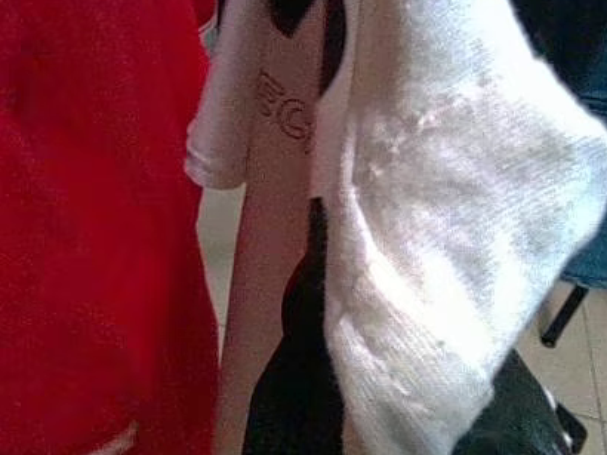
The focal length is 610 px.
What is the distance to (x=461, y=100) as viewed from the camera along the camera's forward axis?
5.5 centimetres

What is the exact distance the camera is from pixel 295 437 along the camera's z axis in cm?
6.3

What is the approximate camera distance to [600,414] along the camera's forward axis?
0.915 m

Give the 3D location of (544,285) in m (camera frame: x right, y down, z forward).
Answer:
(0.023, 0.006, 0.057)

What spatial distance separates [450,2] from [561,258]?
0.027 m

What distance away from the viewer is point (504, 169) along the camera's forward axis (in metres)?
0.054

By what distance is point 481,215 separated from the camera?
2.15 inches

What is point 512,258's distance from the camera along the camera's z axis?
0.182 feet

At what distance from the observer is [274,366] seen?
0.224 ft

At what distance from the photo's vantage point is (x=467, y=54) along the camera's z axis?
0.179ft

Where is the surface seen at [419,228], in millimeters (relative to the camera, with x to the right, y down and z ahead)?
(11, 0, 55)

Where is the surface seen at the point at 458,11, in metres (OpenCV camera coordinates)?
(0.014, -0.020, 0.055)

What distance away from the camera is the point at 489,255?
55 millimetres
